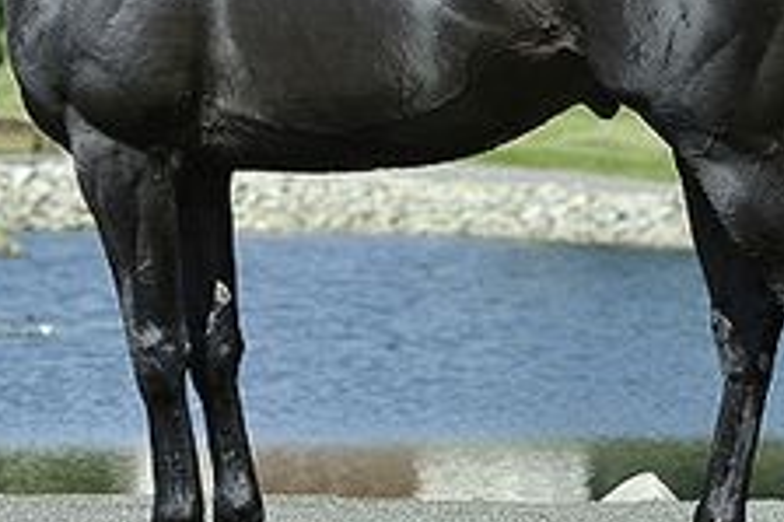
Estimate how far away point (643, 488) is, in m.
14.906
